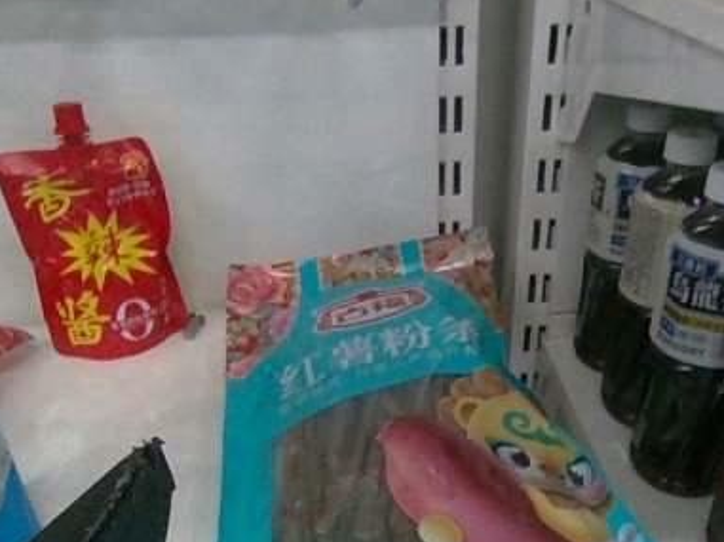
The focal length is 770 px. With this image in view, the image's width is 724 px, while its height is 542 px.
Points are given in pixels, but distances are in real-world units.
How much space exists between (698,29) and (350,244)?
1.024ft

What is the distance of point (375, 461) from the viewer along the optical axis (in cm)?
36.9

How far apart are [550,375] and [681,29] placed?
334 millimetres

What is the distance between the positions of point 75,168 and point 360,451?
26.2 cm

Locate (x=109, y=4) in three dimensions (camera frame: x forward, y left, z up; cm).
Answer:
(49.2, 15.8, 16.6)

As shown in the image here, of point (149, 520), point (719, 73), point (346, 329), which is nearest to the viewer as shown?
point (149, 520)

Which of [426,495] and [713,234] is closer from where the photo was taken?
[426,495]

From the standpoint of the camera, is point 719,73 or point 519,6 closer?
point 719,73

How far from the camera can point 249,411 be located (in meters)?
0.450

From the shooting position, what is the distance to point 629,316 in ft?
1.657

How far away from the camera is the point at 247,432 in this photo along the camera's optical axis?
16.97 inches

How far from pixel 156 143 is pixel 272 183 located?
0.274 feet

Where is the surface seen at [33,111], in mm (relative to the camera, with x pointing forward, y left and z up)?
(520, 217, 105)

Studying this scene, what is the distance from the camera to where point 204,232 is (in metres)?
0.570

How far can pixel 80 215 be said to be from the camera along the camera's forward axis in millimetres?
508

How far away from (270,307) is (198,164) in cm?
11.3

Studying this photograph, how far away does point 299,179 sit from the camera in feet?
1.842

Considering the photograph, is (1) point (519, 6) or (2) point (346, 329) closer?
(2) point (346, 329)

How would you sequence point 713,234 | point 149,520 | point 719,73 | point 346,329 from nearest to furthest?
point 149,520 < point 719,73 < point 713,234 < point 346,329

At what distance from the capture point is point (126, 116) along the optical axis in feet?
1.734

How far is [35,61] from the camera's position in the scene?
50.5 cm

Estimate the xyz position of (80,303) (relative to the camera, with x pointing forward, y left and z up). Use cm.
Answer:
(52.5, 19.0, -2.3)

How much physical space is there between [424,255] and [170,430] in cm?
22.4
